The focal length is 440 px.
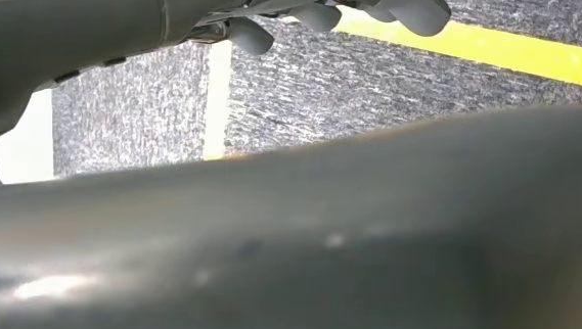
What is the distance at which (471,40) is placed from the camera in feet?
1.835

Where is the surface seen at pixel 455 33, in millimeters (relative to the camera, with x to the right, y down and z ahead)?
(219, -175, 567)

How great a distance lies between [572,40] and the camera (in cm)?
50.4

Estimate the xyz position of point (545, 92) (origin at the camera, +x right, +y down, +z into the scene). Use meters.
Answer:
(0.321, -0.091, 0.533)

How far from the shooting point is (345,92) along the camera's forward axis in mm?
674

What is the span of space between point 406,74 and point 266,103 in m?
0.248

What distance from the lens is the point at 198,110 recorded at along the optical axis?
2.744ft

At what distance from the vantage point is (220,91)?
0.801 m

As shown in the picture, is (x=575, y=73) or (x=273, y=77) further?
(x=273, y=77)

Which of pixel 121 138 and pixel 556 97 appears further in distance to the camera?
pixel 121 138

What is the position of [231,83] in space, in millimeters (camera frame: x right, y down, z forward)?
(-104, -144, 781)

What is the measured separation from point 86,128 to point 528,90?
90.7 centimetres

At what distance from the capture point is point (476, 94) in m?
0.576

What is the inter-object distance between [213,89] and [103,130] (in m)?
0.336

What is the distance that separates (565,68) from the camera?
51.5 centimetres

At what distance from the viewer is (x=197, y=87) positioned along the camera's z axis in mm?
824

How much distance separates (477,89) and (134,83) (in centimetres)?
66.2

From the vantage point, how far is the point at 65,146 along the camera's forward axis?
108.1 cm

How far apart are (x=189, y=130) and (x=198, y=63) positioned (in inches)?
5.19

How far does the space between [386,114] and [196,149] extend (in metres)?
0.391
